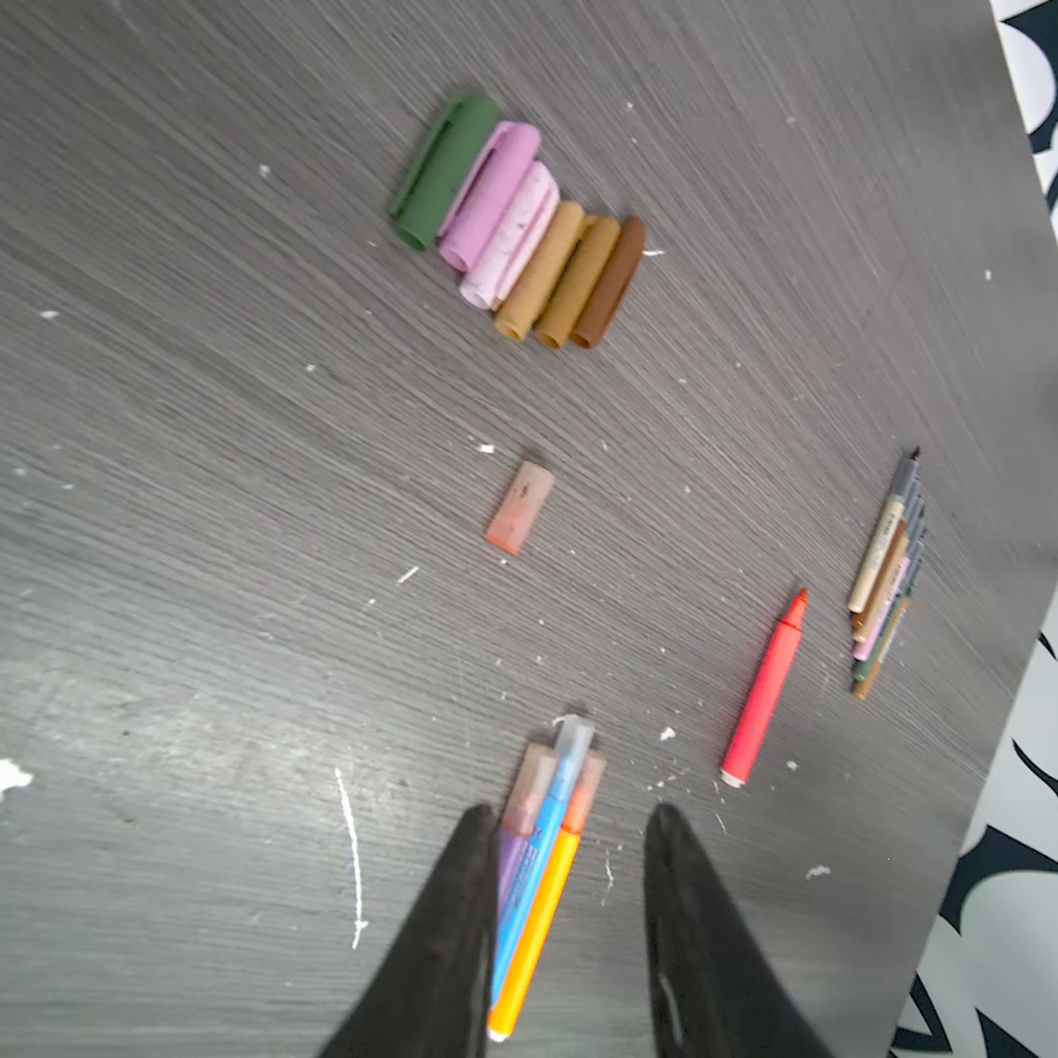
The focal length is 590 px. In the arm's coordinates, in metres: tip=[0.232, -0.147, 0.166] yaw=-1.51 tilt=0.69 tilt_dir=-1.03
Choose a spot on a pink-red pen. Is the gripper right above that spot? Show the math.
Pink-red pen: at (763, 689)
Where the gripper would land: (318, 597)
Error right in the picture: about 0.250 m
Error up in the picture: about -0.098 m
Picture right, in the arm's axes = (cos(yaw), sin(yaw)) = (cos(-1.51), sin(-1.51)) = (0.061, -0.998)
Picture up, in the arm's axes = (-sin(yaw), cos(yaw)) = (0.998, 0.061)
Move = error right * picture right + error up * picture up = 0.250 * (0.061, -0.998) + (-0.098) * (0.998, 0.061) = (-0.083, -0.255) m
Target = tip + move = (0.232, -0.147) + (-0.083, -0.255) = (0.149, -0.402) m
Length of the move = sqrt((-0.083)^2 + (-0.255)^2) = 0.268 m
Lined up (within 0.02 m)? 0.268 >= 0.02, so no
